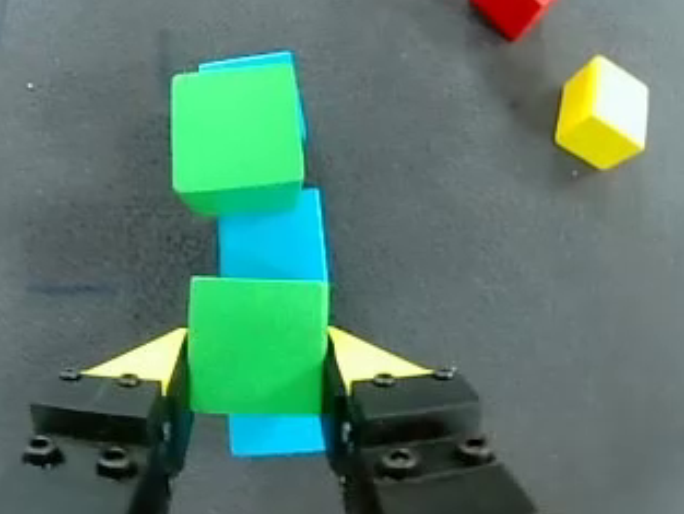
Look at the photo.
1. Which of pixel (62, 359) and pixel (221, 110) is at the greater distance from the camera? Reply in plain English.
Pixel (62, 359) is the more distant one.
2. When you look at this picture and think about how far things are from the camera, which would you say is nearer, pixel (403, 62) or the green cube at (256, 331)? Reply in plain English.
That's the green cube at (256, 331).
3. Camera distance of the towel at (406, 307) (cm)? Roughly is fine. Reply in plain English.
I can't see the towel here.
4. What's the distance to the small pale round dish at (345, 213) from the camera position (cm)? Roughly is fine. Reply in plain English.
I can't spot any small pale round dish.
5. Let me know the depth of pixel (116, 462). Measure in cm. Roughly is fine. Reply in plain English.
Close to 7 cm.
